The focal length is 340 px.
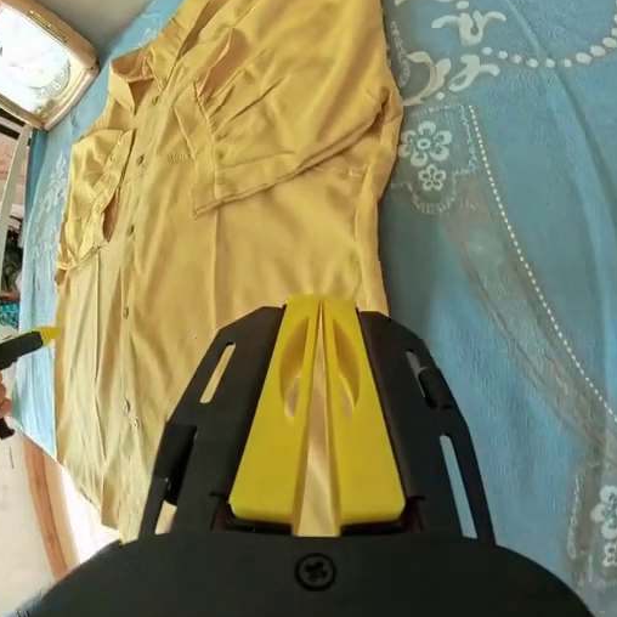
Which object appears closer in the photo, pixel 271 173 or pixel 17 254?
pixel 271 173

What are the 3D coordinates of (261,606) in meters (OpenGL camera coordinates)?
(-0.007, -0.045, -0.039)

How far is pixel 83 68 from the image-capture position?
578mm

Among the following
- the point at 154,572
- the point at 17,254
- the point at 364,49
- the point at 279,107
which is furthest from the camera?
the point at 17,254

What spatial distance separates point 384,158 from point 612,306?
0.170 metres

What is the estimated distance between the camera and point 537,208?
16.5 cm

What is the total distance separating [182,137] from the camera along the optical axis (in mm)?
350

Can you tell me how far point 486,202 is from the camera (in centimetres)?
18.2

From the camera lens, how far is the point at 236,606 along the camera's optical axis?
0.128ft

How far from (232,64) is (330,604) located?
16.64 inches

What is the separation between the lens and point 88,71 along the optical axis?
0.584m

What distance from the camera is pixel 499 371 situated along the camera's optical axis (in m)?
0.172

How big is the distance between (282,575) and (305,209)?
0.236 m

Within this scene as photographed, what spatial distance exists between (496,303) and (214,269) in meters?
0.234

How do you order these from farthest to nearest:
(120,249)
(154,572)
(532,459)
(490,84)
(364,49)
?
(120,249) > (364,49) > (490,84) > (532,459) > (154,572)

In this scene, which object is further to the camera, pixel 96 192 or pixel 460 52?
pixel 96 192

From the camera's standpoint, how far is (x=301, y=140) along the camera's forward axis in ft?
0.809

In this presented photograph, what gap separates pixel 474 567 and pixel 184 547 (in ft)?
0.161

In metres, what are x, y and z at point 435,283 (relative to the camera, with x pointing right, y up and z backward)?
(0.077, 0.015, -0.197)

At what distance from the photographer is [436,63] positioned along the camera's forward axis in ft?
0.667

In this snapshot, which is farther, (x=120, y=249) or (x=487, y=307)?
(x=120, y=249)

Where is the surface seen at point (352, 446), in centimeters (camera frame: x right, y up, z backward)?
(1.0, -3.0, -7.0)

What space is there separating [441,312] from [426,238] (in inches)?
1.86
